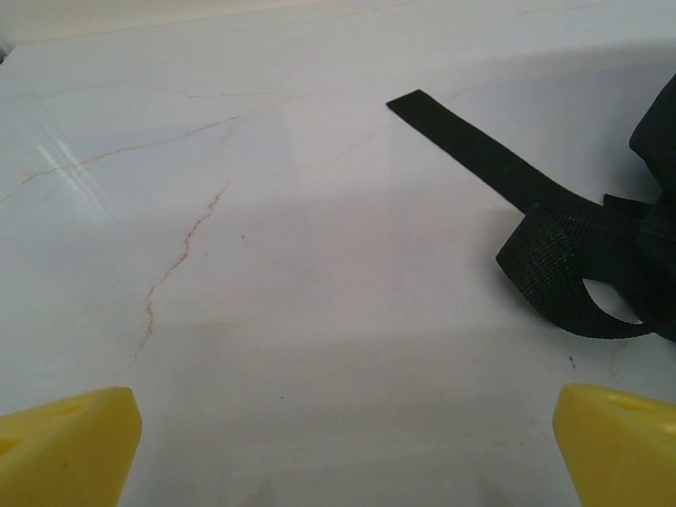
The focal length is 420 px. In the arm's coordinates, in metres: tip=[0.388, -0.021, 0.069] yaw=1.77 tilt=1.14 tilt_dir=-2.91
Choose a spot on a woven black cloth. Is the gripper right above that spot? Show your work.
Woven black cloth: at (627, 247)
Spot straight below the gripper: (358, 463)
Error right in the picture: about 0.111 m
Error up in the picture: about 0.073 m
Picture right, in the arm's axes = (cos(yaw), sin(yaw)) = (cos(1.77), sin(1.77)) = (-0.198, 0.980)
Picture up, in the arm's axes = (-sin(yaw), cos(yaw)) = (-0.980, -0.198)
Move = error right * picture right + error up * picture up = 0.111 * (-0.198, 0.980) + 0.073 * (-0.980, -0.198) = (-0.094, 0.094) m
Target = tip + move = (0.388, -0.021) + (-0.094, 0.094) = (0.294, 0.073) m
Length of the move = sqrt((-0.094)^2 + 0.094^2) = 0.133 m
Lined up (within 0.02 m)? 0.133 >= 0.02, so no
